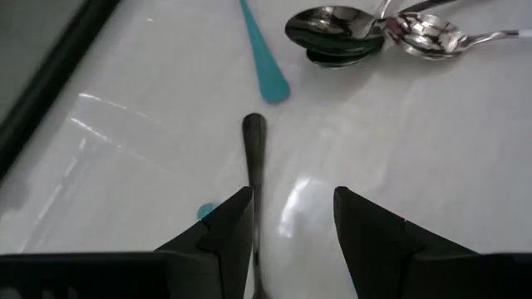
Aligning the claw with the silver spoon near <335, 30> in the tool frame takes 29 millimeters right and 69 millimeters up.
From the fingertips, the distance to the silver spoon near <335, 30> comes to 107 millimeters.
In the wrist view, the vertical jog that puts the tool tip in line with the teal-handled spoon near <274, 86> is 34 millimeters up.
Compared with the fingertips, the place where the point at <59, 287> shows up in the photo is lower.
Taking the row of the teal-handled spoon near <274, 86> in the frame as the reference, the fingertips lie below it.
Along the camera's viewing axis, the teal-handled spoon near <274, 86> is 192 millimeters out.
